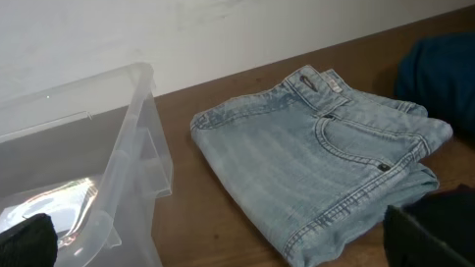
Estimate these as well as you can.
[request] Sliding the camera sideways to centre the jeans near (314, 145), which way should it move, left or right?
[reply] right
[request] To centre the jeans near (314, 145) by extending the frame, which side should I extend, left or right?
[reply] right
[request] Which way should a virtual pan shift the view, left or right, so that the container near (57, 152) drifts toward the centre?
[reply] left
